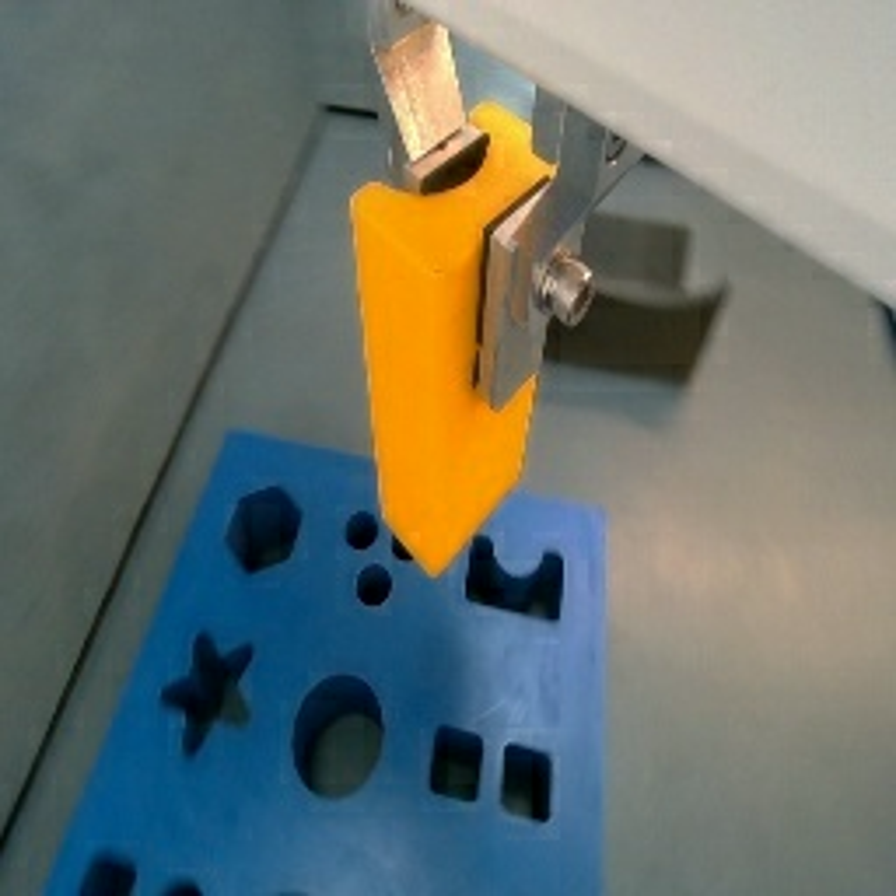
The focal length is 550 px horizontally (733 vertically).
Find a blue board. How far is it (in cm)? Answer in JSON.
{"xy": [467, 701], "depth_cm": 26.4}
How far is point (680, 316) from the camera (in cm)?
38.1
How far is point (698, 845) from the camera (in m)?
0.280
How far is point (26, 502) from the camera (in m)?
0.296
